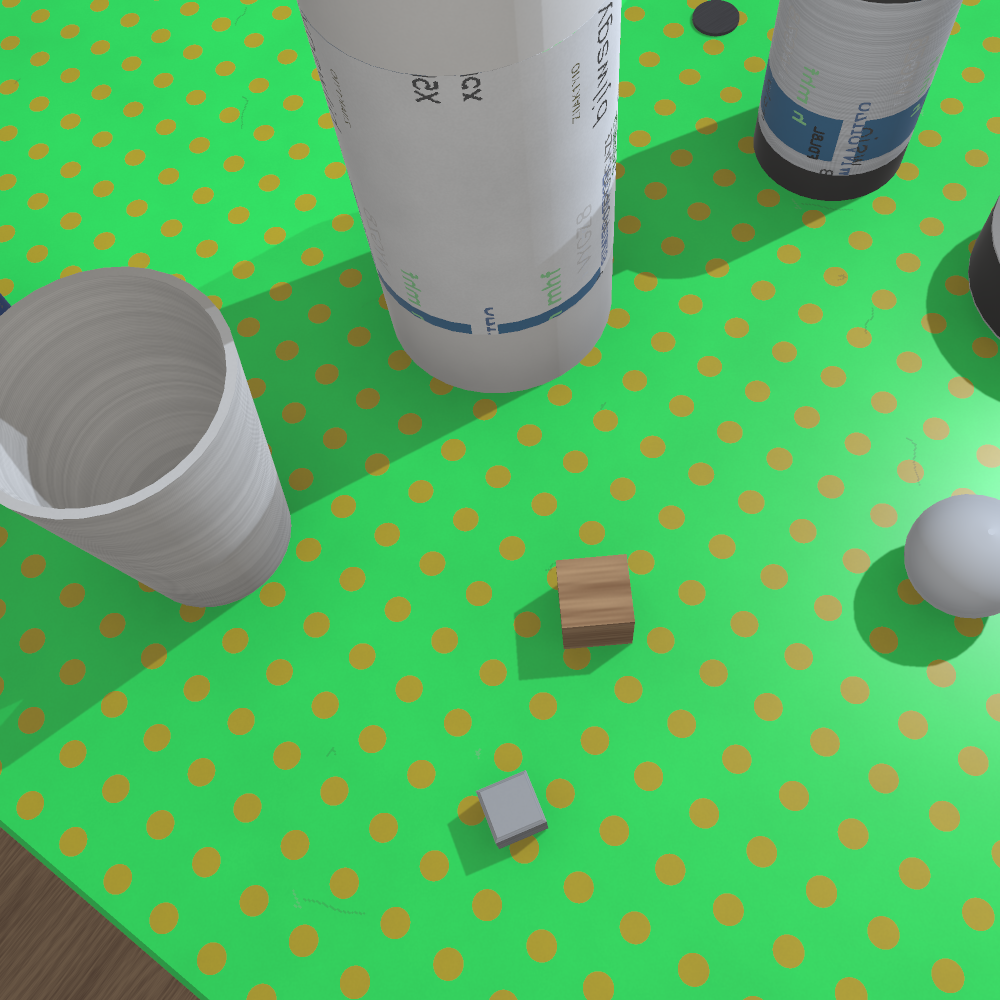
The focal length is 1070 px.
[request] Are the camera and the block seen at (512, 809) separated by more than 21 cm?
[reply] yes
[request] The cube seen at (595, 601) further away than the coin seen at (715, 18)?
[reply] no
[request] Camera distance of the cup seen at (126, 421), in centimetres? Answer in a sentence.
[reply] In this image, the depth of the cup seen at (126, 421) is roughly 35.9 cm.
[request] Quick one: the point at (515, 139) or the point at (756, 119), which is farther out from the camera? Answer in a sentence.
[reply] Comparing how far the point at (756, 119) and the point at (515, 139) are from the camera, the farther is the point at (756, 119).
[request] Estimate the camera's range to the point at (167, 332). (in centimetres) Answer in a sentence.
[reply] The point at (167, 332) appears at a camera distance of 32.9 cm.
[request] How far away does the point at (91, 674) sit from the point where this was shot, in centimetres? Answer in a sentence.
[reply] The camera is separated from the point at (91, 674) by 37.0 cm.
